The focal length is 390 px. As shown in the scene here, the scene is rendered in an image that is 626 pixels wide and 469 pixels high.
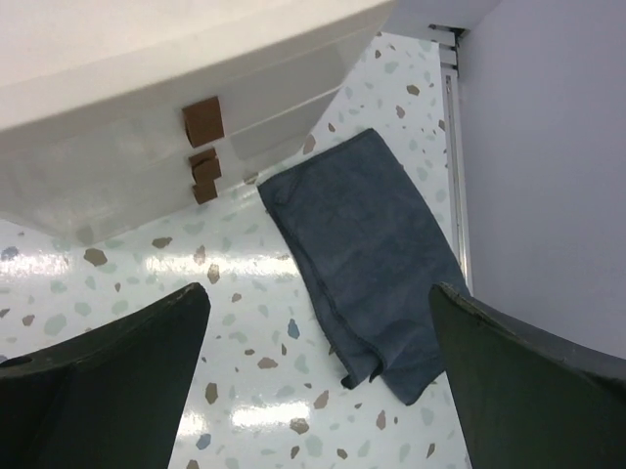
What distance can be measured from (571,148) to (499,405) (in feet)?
1.316

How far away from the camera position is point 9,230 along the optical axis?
351mm

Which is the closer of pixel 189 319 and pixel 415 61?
pixel 189 319

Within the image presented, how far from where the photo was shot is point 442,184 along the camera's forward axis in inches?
19.54

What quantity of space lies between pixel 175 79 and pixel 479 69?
49.3cm

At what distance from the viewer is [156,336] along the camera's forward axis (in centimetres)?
10.2

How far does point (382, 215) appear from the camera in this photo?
1.443 ft

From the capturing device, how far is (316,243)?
422 mm

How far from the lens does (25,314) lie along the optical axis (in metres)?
0.346

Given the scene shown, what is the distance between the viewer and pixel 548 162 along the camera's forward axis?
424 millimetres

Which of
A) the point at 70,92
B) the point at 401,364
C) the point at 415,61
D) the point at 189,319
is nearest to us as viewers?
the point at 189,319

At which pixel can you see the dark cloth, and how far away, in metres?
(362,254), 0.430 metres

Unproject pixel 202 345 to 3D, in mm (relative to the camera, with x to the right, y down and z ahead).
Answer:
(-119, 106, 387)

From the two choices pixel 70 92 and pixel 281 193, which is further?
pixel 281 193

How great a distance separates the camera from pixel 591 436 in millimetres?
62

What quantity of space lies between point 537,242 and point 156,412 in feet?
1.456

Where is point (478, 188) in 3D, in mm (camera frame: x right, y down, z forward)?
(217, -72, 527)

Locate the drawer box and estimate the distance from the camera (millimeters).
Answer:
(148, 117), 189 millimeters

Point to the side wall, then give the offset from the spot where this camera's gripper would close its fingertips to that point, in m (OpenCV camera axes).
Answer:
(548, 148), offset (0.255, -0.121, 0.275)

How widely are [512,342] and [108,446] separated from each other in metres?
0.090
